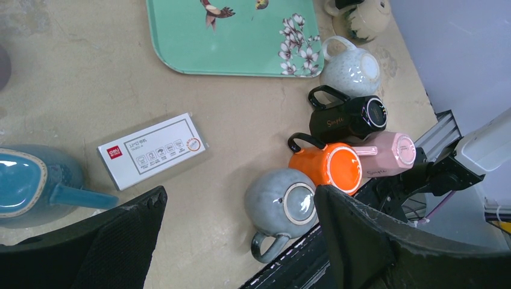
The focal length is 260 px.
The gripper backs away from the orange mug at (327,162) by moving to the left.
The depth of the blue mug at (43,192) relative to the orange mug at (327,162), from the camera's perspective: closer.
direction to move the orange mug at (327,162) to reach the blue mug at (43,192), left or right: left
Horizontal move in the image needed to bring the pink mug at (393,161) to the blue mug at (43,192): left.
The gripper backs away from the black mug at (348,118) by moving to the left.
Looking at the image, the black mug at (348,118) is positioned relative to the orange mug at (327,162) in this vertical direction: up.
